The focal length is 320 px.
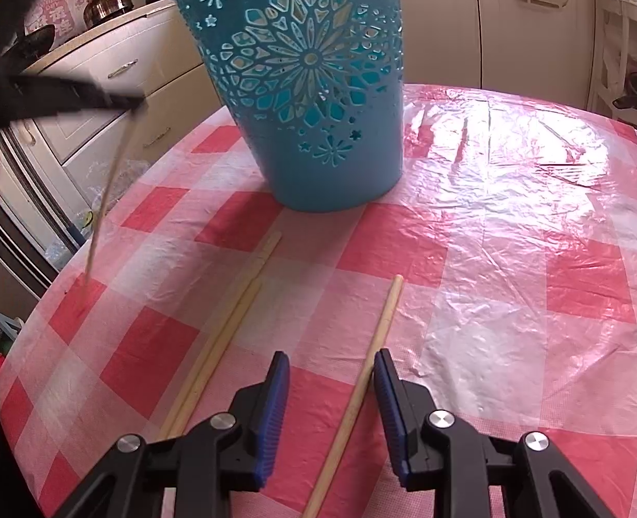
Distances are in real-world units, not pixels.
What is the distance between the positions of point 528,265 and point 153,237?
259 millimetres

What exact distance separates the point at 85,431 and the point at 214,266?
134mm

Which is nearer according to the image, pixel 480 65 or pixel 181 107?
pixel 480 65

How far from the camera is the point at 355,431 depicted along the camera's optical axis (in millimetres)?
109

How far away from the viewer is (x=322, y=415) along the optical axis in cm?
11.7

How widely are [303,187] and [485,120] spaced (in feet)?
0.619

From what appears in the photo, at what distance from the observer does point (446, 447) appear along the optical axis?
0.210ft

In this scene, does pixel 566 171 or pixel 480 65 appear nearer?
pixel 566 171

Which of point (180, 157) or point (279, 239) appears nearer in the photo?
point (279, 239)

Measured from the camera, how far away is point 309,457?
4.14 inches

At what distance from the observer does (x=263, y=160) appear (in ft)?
0.611

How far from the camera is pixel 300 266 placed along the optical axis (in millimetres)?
175

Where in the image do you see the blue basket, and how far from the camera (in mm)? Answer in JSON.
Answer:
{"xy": [313, 92], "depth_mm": 137}

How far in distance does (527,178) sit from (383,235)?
117 mm

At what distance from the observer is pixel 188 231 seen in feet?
0.738

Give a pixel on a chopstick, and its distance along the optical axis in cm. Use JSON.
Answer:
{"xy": [359, 393], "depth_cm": 12.0}

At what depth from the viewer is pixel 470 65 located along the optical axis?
79.8 cm

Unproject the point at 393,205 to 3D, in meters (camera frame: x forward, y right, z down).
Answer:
(0.192, 0.046, -0.034)

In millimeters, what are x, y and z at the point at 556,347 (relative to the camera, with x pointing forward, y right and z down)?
(106, 104, 37)

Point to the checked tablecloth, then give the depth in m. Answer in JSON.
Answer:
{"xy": [514, 299], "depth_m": 0.129}
